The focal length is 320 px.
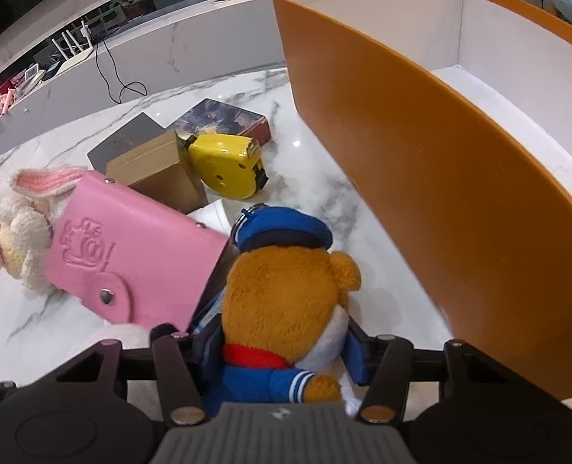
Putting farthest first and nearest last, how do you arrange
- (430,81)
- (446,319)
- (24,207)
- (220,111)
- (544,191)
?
(220,111) → (24,207) → (446,319) → (430,81) → (544,191)

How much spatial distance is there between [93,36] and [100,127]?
1255 millimetres

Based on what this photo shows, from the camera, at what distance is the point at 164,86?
1.230 meters

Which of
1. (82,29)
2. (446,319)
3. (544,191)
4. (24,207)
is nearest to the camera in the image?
(544,191)

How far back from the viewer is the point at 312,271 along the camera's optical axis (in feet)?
0.379

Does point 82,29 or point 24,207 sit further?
point 82,29

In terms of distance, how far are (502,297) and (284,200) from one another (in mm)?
161

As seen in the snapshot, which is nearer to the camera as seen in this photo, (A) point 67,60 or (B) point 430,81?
(B) point 430,81

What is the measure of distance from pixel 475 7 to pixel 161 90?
1.311m

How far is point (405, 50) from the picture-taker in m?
0.275

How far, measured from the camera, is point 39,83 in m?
1.113

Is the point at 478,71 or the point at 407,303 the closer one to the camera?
the point at 407,303

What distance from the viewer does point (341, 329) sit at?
112mm

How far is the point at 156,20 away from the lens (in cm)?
110.9

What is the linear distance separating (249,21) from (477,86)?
1.067m

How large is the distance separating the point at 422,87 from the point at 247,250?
0.302ft

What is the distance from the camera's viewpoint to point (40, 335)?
20.1cm

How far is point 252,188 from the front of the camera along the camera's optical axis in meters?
0.221

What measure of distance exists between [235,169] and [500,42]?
0.940 ft

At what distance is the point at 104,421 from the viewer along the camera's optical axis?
47 mm

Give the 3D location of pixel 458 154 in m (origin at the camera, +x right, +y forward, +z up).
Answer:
(0.060, 0.099, 0.028)

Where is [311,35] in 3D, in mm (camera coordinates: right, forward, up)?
(16, 171, 120)

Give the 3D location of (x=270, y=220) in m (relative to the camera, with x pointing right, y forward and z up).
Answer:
(-0.006, 0.127, 0.004)
